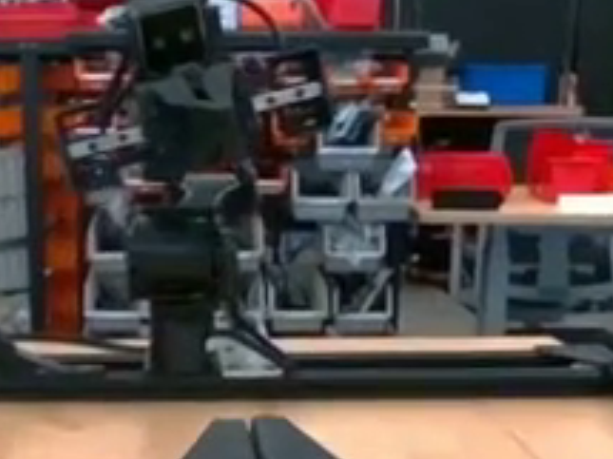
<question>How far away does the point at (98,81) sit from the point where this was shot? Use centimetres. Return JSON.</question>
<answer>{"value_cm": 272.9}</answer>
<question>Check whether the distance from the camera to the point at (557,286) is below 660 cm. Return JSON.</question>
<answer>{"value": true}</answer>
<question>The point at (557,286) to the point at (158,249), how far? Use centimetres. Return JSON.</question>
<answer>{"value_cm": 291.3}</answer>
